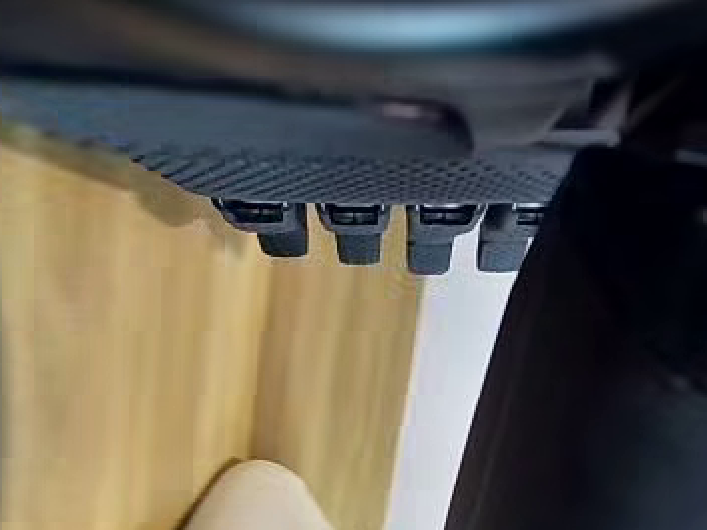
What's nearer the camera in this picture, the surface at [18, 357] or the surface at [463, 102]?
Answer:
In the comparison between the surface at [18, 357] and the surface at [463, 102], the closer to the camera is the surface at [463, 102].
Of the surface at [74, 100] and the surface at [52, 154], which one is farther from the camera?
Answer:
Between the surface at [52, 154] and the surface at [74, 100], the object deeper in the scene is the surface at [52, 154].
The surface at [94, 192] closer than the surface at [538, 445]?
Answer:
no
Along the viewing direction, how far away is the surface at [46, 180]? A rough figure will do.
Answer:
In this image, the depth of the surface at [46, 180] is roughly 8 centimetres.
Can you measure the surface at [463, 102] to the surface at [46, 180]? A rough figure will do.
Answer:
The surface at [463, 102] and the surface at [46, 180] are 5 centimetres apart.
